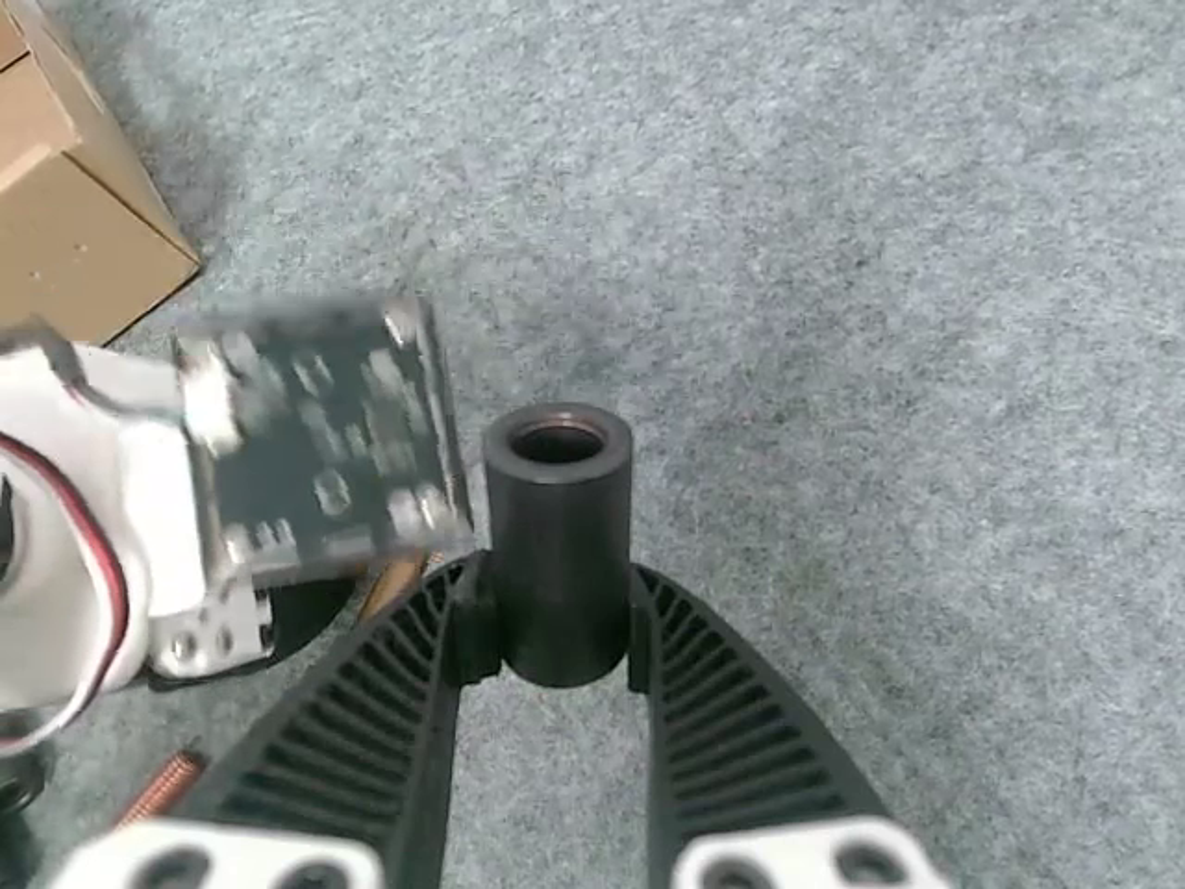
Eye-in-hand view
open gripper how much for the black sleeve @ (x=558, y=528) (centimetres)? 2.0cm
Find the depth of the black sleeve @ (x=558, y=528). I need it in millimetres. 110mm
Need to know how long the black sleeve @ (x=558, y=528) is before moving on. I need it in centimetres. 4.2cm
